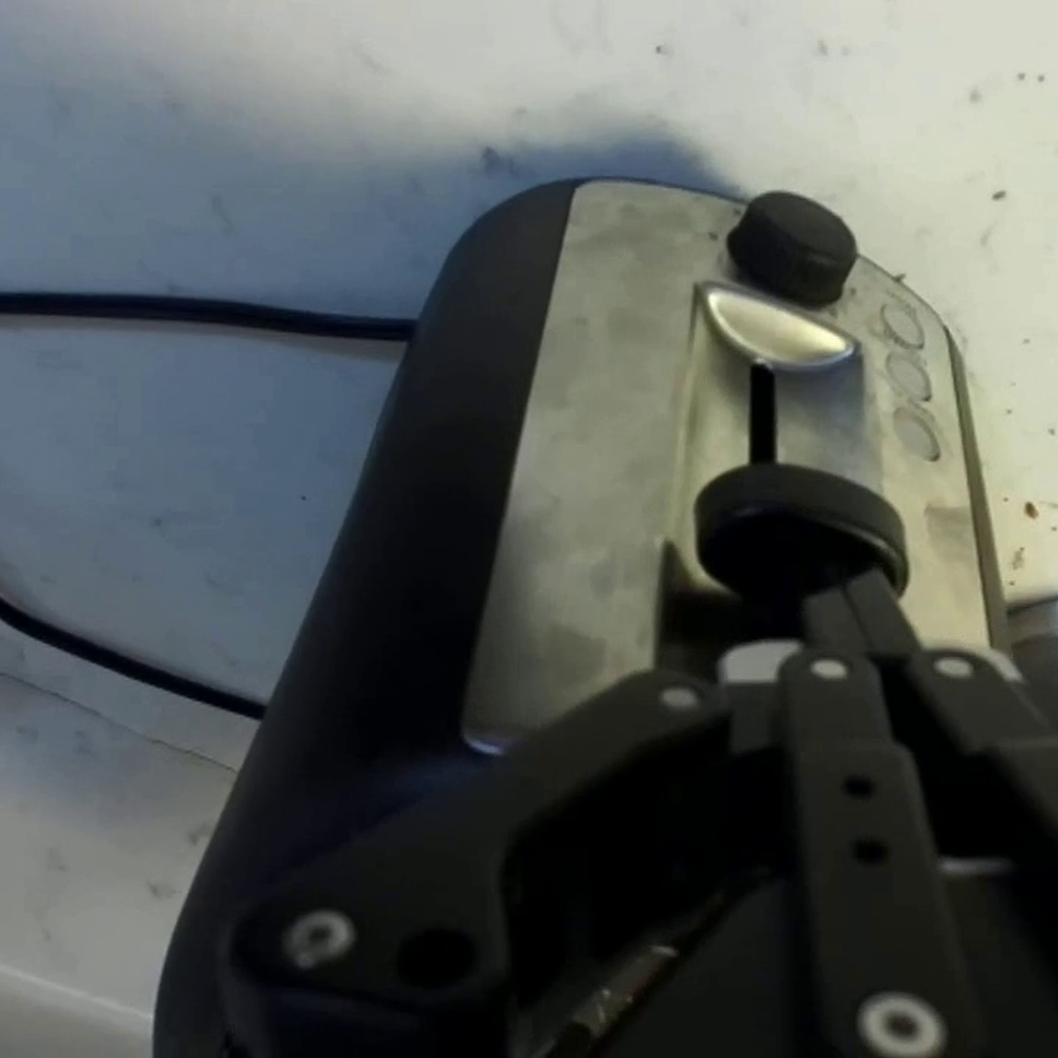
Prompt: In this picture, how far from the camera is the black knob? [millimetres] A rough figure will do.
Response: 234

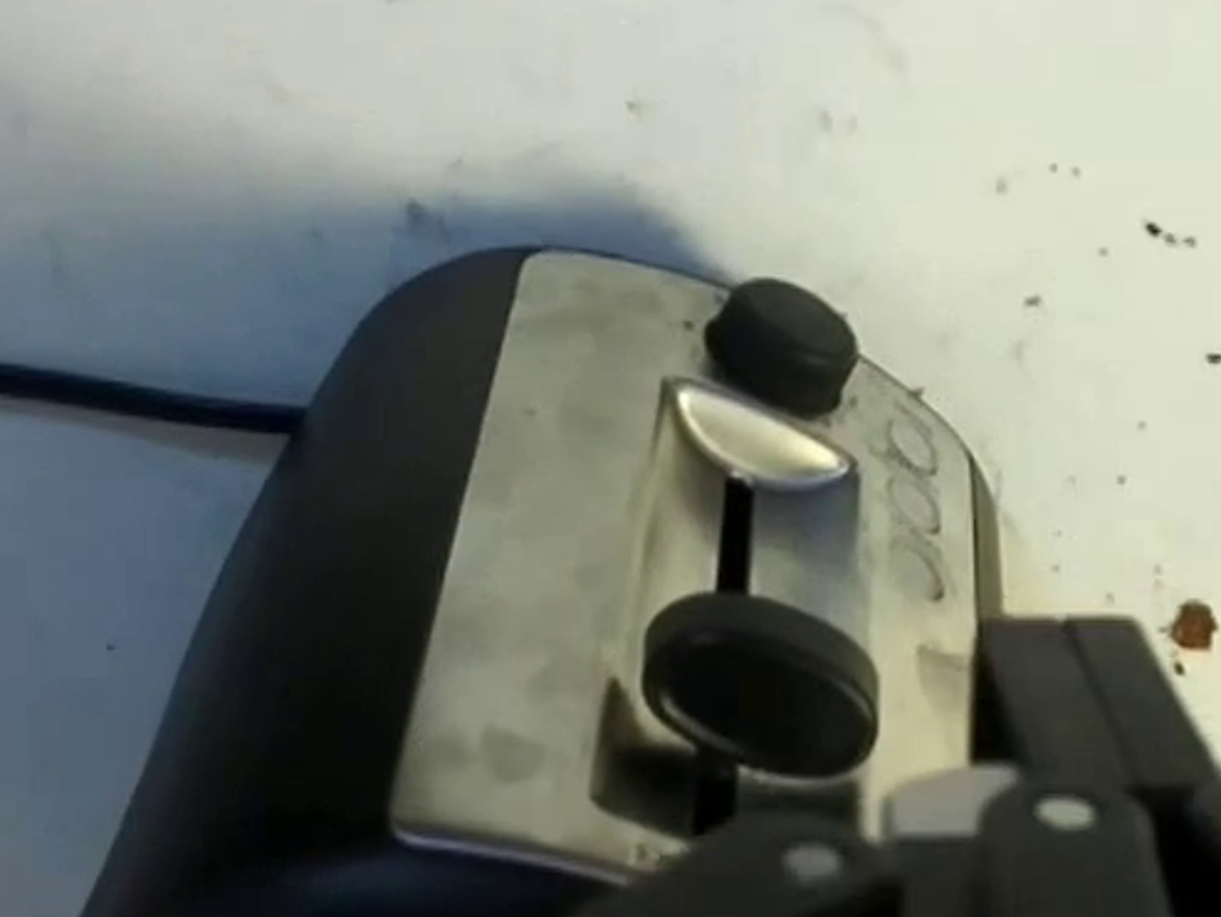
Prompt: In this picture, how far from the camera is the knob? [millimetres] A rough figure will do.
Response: 335

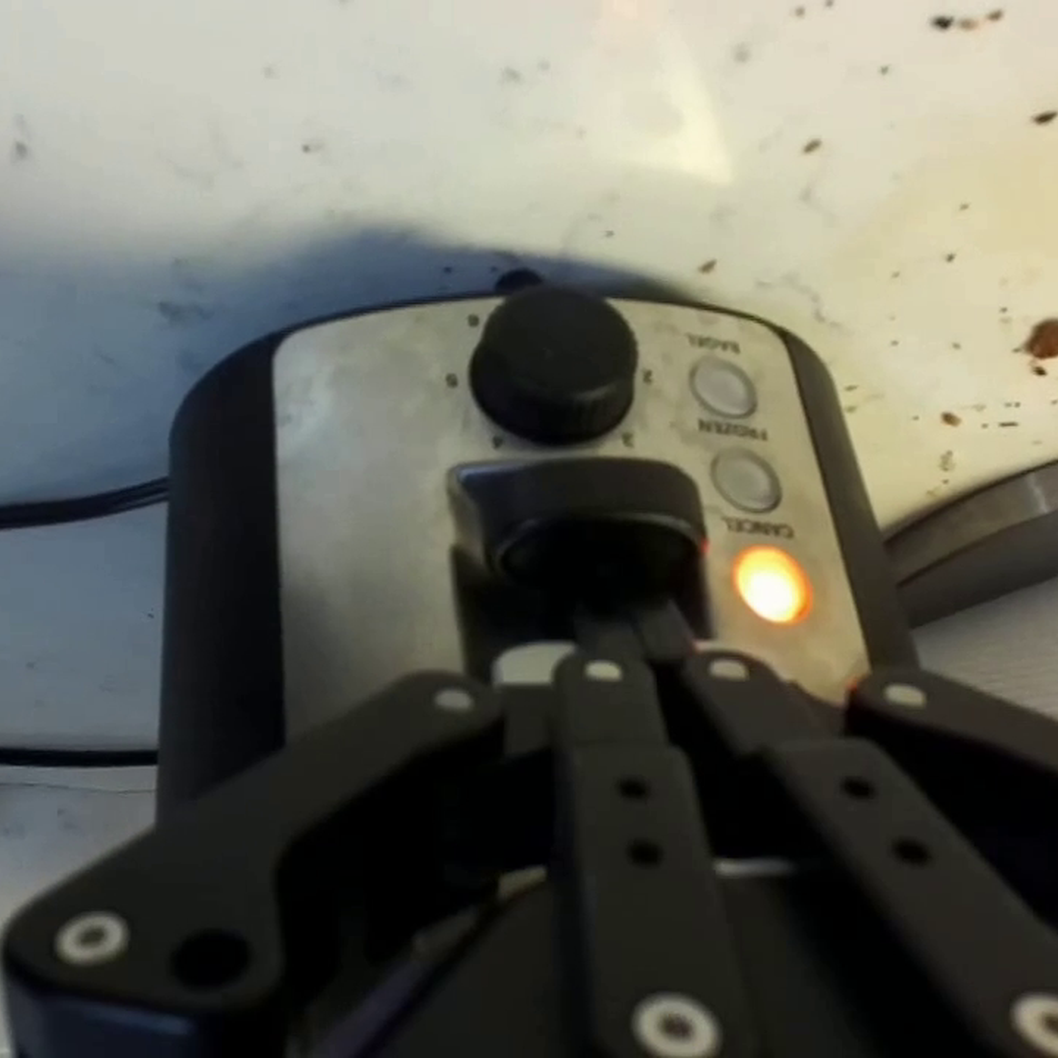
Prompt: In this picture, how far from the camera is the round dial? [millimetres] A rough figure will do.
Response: 181

